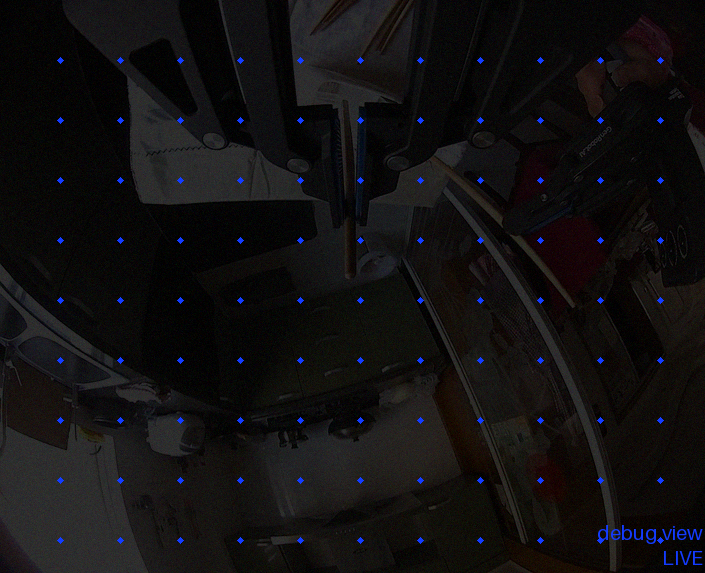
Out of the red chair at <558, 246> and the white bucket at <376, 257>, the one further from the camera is the white bucket.
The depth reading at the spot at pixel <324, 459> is 1.69 m.
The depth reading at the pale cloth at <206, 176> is 0.38 m.
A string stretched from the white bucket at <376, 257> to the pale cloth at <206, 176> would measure 1.24 m.
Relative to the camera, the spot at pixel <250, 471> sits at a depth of 1.62 m.
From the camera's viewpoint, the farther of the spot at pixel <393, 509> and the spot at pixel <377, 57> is the spot at pixel <393, 509>.
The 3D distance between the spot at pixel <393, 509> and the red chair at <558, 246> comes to 1.68 m.
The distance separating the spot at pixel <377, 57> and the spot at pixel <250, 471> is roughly 2.39 m.
